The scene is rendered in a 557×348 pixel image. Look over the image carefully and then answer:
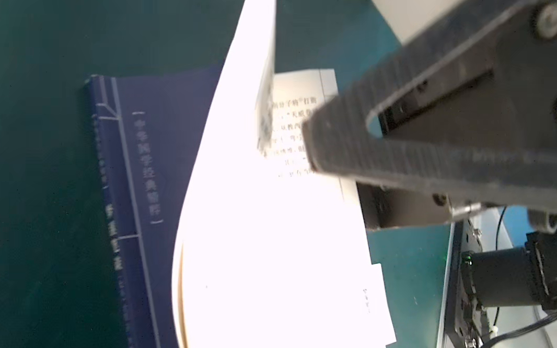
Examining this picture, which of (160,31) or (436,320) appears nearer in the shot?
(160,31)

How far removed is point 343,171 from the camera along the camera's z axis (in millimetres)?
88

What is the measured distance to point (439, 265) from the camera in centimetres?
40.1

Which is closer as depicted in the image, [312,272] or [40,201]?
[40,201]

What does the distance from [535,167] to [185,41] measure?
0.158 m

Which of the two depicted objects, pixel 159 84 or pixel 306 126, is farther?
pixel 159 84

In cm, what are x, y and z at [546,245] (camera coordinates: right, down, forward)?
(25.9, 6.8, 39.2)

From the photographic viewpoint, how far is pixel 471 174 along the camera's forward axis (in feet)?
0.300

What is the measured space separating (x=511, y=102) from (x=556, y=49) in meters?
0.014

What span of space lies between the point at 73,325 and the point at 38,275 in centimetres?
2.1

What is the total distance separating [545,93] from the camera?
3.87 inches

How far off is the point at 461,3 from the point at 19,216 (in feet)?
0.465

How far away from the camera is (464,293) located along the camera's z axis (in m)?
0.416

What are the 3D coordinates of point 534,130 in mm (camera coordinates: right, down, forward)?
(63, -10, 101)

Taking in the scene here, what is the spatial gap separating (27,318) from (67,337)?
0.050 ft

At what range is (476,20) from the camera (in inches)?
3.64

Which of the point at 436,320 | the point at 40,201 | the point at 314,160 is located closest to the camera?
the point at 314,160

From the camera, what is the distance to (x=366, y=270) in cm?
17.8

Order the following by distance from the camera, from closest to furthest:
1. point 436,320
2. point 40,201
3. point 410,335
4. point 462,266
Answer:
point 40,201
point 410,335
point 436,320
point 462,266

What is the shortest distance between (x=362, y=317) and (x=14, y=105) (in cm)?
16.8

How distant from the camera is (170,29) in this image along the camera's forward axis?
17.9cm

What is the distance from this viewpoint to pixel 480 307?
42.8 cm

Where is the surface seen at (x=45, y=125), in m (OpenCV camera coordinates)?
(-0.088, -0.017, 0.120)
